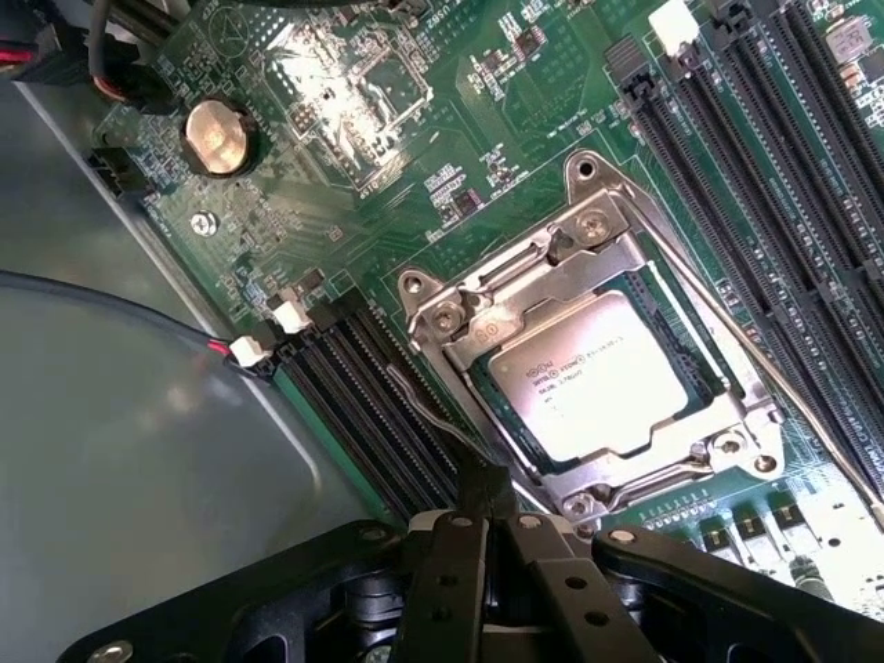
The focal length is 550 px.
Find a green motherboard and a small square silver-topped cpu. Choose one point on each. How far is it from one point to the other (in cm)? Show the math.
Green motherboard: pixel (419, 134), depth ≈ 14.4 cm
Small square silver-topped cpu: pixel (587, 379), depth ≈ 14.7 cm
Offset across the image ≈ 7.9 cm
Depth offset = 14.7 - 14.4 = 0.3 cm
Straight-line distance = √(offset across the image² + depth offset²) = √(7.9² + 0.3²) = 7.9 cm
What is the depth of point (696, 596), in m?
0.09
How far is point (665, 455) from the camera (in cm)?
15.0
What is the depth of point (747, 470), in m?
0.15
